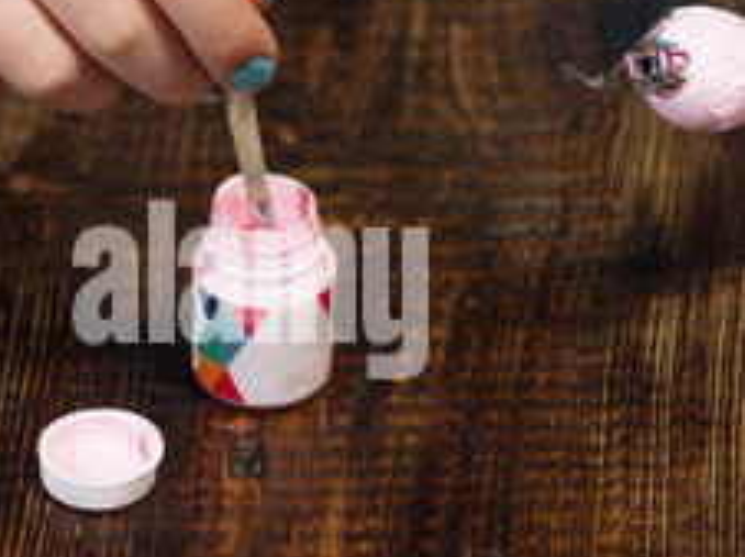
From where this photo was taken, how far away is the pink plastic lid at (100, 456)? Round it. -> 74 cm
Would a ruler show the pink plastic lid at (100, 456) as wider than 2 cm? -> Yes
